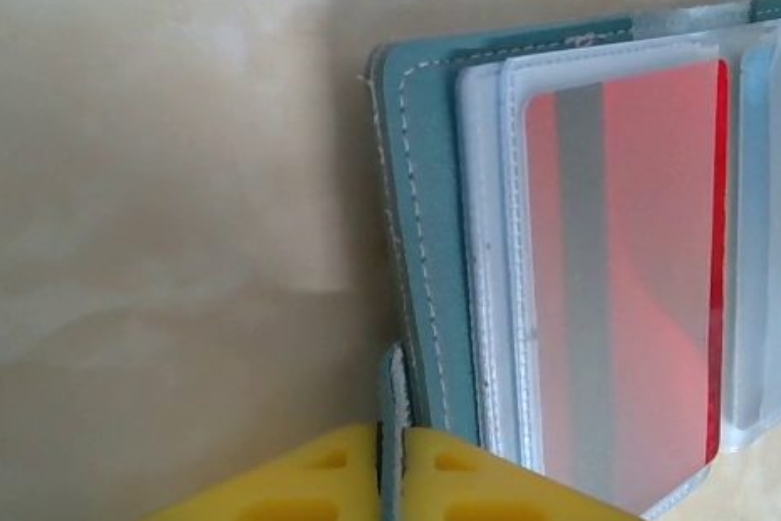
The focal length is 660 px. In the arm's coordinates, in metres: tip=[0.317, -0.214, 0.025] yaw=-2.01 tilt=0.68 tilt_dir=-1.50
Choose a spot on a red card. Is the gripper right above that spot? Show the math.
Red card: at (641, 268)
Going straight down, the gripper lands at: (352, 434)
Gap right in the image ≈ 0.049 m
Gap up in the image ≈ 0.023 m
Image right, in the arm's axes = (cos(yaw), sin(yaw)) = (cos(-2.01), sin(-2.01)) = (-0.425, -0.905)
Image up, in the arm's axes = (-sin(yaw), cos(yaw)) = (0.905, -0.425)
Move = gap right × image right + gap up × image up = 0.049 × (-0.425, -0.905) + 0.023 × (0.905, -0.425) = (0.000, -0.054) m
Goal = tip + move = (0.317, -0.214) + (0.000, -0.054) = (0.317, -0.268) m
Length of the move = √(0.000² + (-0.054)²) = 0.054 m
Lined up (within 0.02 m)? 0.054 ≥ 0.02, so no
